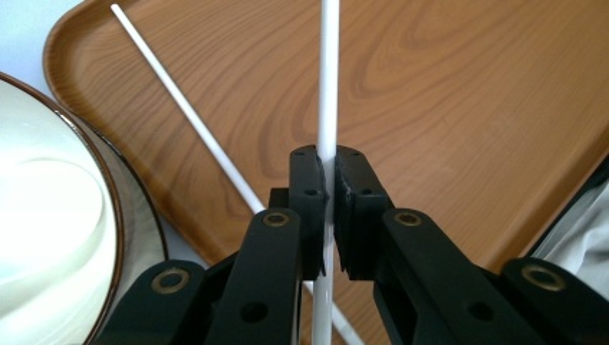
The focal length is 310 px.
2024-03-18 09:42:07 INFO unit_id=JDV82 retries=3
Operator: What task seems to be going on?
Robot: Picking up thin white sticks
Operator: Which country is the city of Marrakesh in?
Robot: Marrakesh is in Morocco.
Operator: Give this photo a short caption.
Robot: Black gripper holding a white stick
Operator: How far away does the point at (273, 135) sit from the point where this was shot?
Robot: 6.9 inches
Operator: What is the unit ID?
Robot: JDV82
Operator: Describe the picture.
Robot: A black gripper holds a thin white stick above a wood-grain tray where a similar stick lies, with white dishware with a brown rim at the left.
